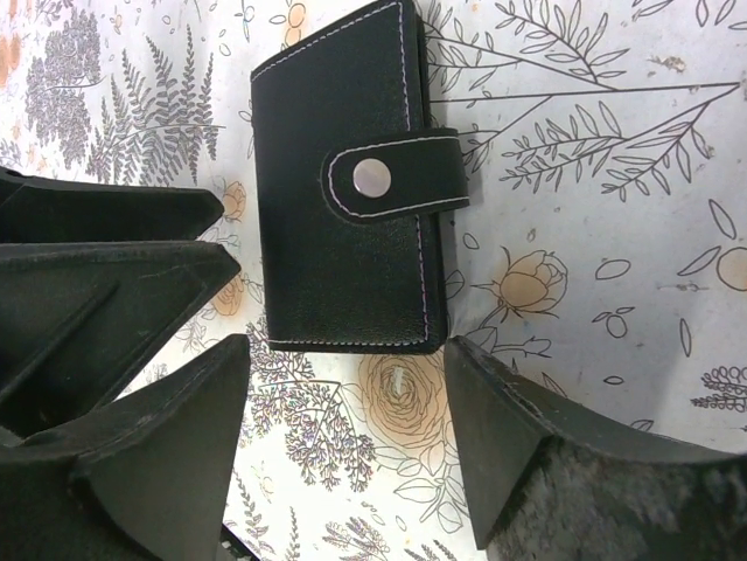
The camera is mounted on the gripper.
Say how far the tool tip is from the black wallet.
A. 0.05 metres
B. 0.09 metres
A. 0.05 metres

